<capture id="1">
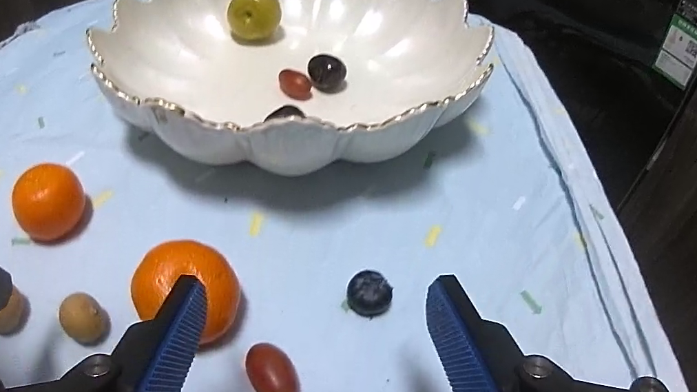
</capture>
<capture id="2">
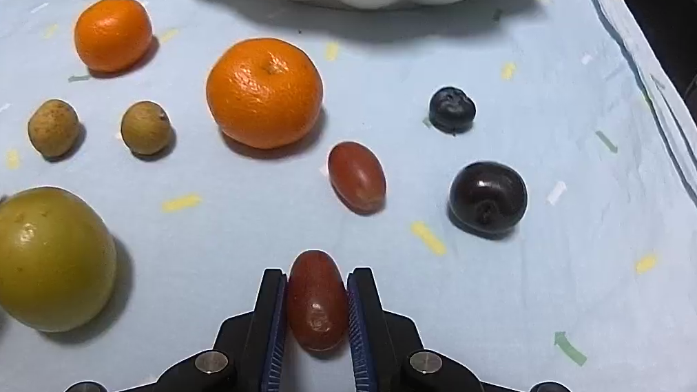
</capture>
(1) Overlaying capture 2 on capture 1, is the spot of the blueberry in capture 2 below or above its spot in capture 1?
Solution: above
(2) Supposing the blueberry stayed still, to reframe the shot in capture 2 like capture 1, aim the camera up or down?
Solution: up
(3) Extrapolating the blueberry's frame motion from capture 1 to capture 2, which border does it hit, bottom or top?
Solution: top
